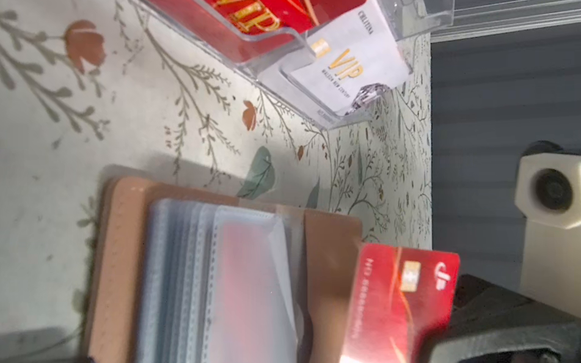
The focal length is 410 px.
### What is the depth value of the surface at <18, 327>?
Depth: 91 millimetres.

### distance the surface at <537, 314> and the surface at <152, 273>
roughly 175 millimetres

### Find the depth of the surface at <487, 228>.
That's 695 millimetres.

